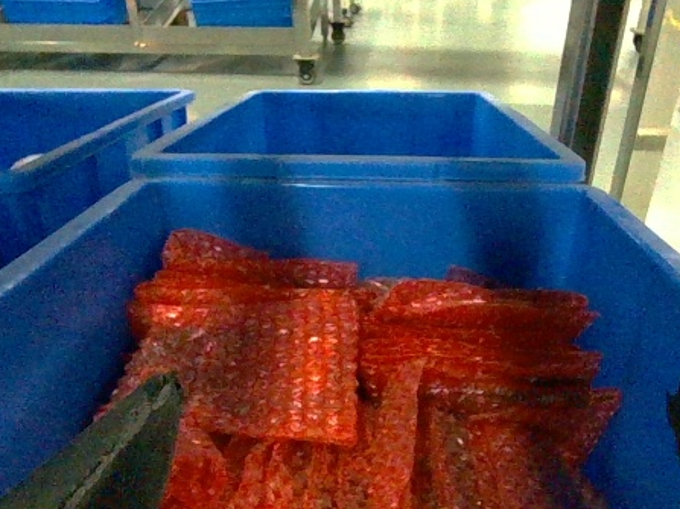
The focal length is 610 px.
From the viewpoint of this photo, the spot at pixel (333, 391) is 33 centimeters away.
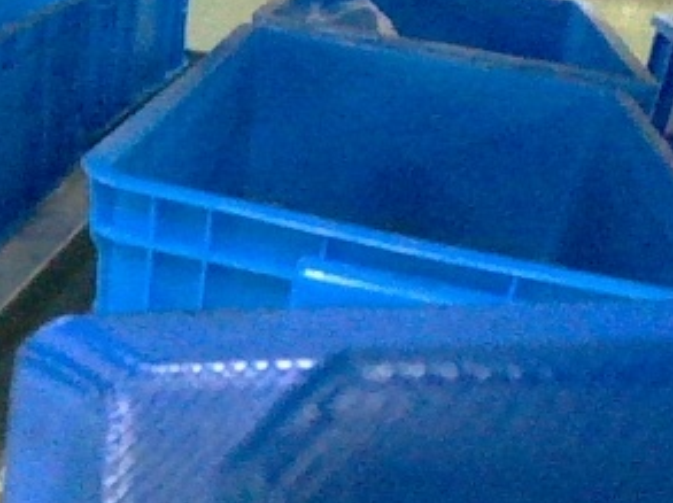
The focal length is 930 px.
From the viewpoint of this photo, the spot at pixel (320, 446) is 13 centimeters away.
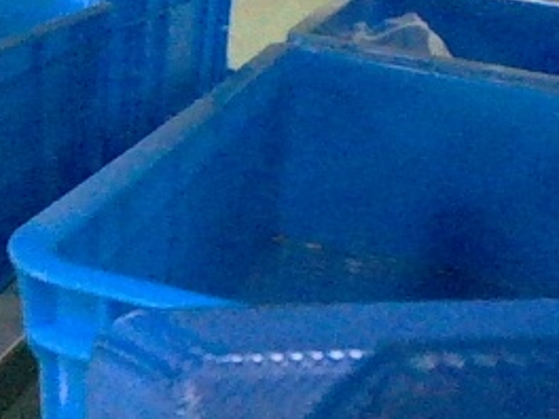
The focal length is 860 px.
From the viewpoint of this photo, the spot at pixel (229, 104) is 50 centimeters away.
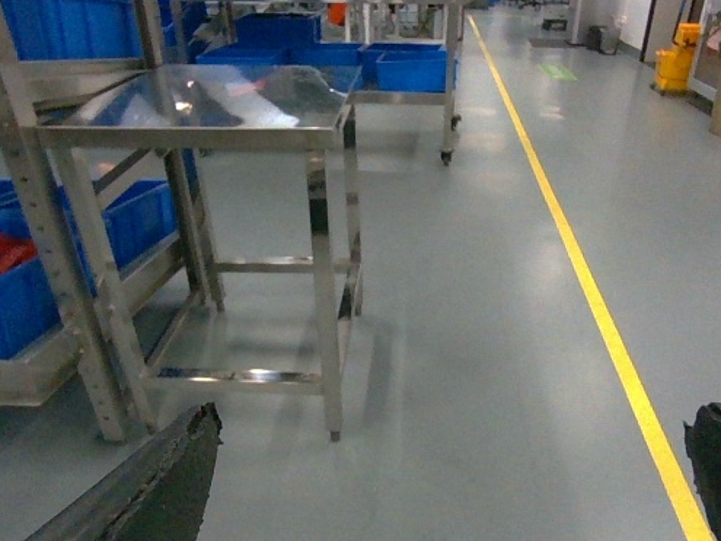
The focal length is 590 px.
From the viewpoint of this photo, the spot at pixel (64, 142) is 110 centimeters away.
